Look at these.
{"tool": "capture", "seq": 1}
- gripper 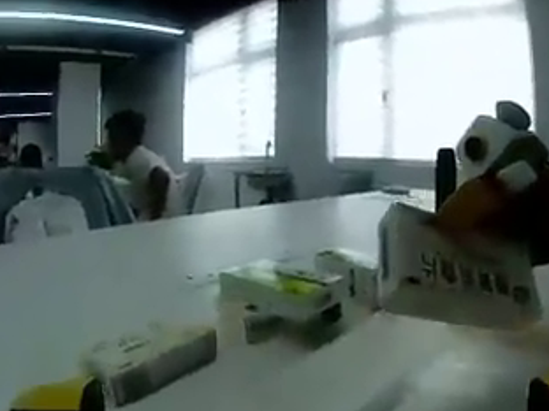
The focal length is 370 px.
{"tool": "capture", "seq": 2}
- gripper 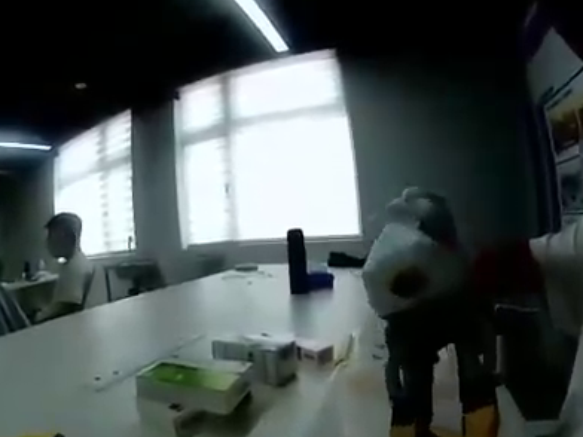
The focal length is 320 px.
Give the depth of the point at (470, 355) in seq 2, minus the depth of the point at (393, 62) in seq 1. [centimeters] -255
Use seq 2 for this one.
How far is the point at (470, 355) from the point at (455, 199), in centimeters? 244
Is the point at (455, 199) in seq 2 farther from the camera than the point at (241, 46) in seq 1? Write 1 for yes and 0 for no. 0
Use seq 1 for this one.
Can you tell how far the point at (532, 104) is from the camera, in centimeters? 196
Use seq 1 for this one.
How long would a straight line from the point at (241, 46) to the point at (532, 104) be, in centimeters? 307
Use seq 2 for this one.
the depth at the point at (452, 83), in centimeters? 229
